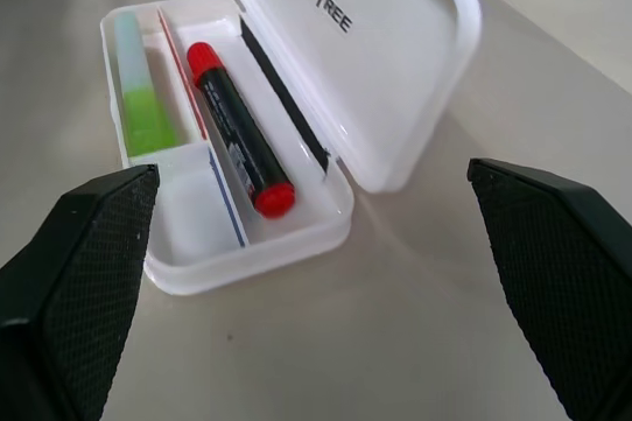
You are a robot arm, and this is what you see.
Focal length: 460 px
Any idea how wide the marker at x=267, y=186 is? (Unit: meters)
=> 0.015 m
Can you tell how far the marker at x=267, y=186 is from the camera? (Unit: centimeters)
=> 17.0 cm
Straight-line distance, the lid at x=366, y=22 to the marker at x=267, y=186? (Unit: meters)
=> 0.069 m
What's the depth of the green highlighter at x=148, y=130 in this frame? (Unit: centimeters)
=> 18.7 cm
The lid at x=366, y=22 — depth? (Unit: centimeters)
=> 16.3 cm
